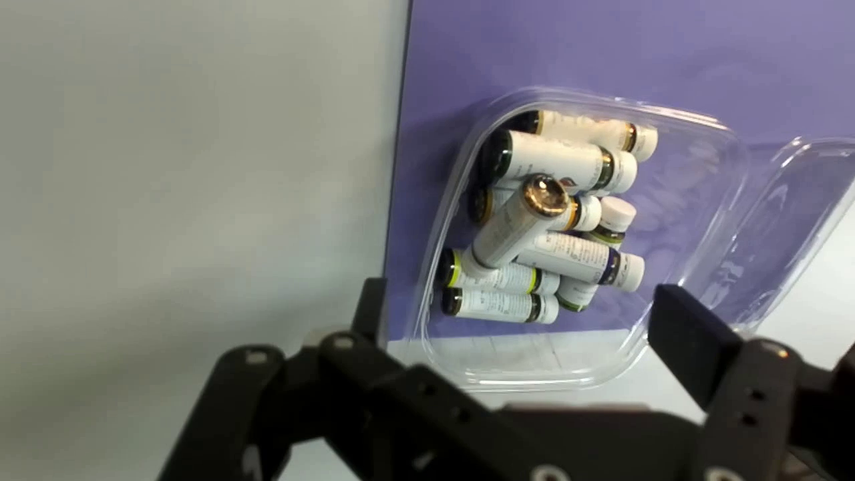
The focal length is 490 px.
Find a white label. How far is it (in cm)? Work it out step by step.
Position in the image: (565, 254)
Edge pixels: (558, 273), (569, 235)
Size in pixels = √((569 - 558)² + (273 - 235)²) = 40 px
Real size ≈ 2.3 cm
Distance from the camera = focal length × real size / size in pixels = 490 × 2.3 / 40 = 28.2 cm
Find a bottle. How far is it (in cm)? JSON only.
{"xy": [467, 302], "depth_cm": 30.3}
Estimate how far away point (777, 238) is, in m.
0.365
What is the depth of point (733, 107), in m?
0.292
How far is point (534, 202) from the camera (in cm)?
22.7
